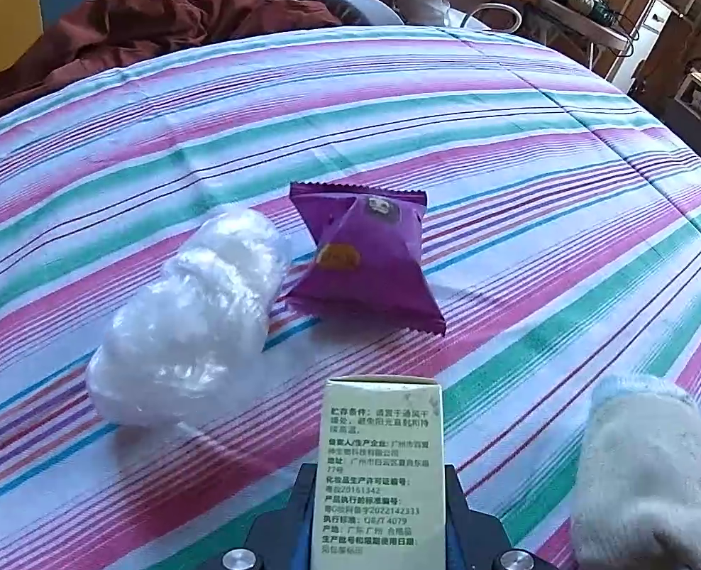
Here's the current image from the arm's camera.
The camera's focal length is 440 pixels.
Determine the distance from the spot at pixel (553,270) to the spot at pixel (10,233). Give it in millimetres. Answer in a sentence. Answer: The distance is about 270 millimeters.
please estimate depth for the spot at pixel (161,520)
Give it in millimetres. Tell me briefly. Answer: About 105 millimeters from the camera.
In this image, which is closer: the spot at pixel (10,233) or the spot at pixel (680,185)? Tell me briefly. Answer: the spot at pixel (10,233)
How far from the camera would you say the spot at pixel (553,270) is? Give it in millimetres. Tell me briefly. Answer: Looks like 198 millimeters.
